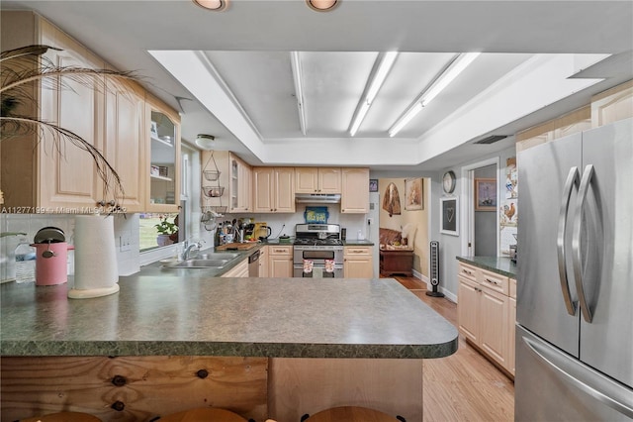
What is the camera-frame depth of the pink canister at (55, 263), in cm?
133.2
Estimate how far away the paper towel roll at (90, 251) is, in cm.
118.8
